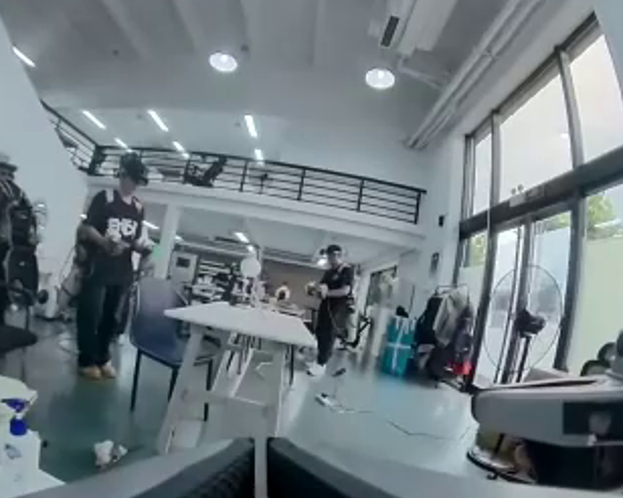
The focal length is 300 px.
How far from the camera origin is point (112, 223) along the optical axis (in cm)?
184.6

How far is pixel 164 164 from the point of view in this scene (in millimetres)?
6231

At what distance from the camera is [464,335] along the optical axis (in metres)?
3.960

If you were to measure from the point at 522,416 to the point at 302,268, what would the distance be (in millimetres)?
6453

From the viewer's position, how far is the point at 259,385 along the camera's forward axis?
261.0 cm

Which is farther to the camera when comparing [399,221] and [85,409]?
[399,221]

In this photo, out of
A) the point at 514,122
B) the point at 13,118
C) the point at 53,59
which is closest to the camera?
the point at 13,118

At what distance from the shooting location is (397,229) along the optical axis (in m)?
5.973

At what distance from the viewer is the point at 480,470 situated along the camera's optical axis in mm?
1647

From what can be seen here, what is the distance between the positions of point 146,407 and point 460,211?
213.52 inches

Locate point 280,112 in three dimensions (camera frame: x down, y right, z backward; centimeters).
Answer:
(-282.0, -57.5, -610.8)

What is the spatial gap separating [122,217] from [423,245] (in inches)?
206.44

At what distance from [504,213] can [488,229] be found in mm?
381

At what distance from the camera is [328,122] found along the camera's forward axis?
6165 millimetres

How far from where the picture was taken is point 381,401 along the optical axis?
9.267 ft

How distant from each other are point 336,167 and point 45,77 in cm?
706.0

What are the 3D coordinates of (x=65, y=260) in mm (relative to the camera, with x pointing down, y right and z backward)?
(73, -3734, -3761)

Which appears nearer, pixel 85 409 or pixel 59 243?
pixel 85 409

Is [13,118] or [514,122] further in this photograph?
[514,122]

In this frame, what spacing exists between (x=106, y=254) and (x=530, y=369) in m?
3.648

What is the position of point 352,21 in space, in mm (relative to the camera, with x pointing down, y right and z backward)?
(-3778, 802, -4638)

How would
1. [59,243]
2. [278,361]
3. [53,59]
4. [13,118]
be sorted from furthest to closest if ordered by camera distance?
[53,59]
[59,243]
[13,118]
[278,361]

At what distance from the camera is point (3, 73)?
84.00 inches
